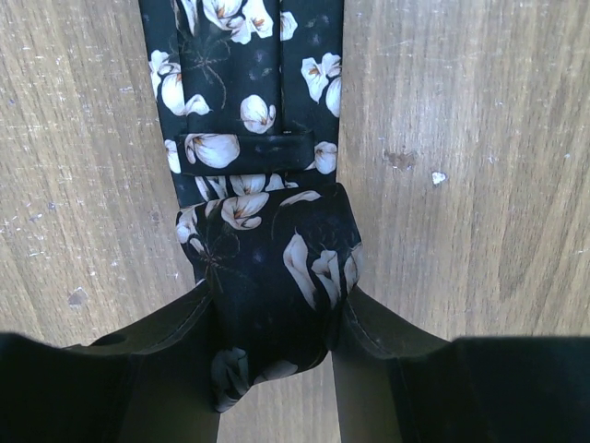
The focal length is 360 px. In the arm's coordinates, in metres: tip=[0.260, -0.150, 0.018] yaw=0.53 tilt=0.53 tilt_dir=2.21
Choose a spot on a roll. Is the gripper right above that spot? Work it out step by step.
Roll: at (272, 268)
Spot straight below the gripper: (281, 271)
Error right in the picture ≈ 0.002 m
Error up in the picture ≈ 0.025 m
Picture right, in the arm's axes = (cos(yaw), sin(yaw)) = (cos(0.53), sin(0.53)) = (0.863, 0.506)
Picture up, in the arm's axes = (-sin(yaw), cos(yaw)) = (-0.506, 0.863)
Move = error right × picture right + error up × picture up = 0.002 × (0.863, 0.506) + 0.025 × (-0.506, 0.863) = (-0.011, 0.023) m
Target = tip + move = (0.260, -0.150) + (-0.011, 0.023) = (0.249, -0.127) m
Length of the move = √((-0.011)² + 0.023²) = 0.025 m
Lined up (within 0.02 m)? 0.025 ≥ 0.02, so no
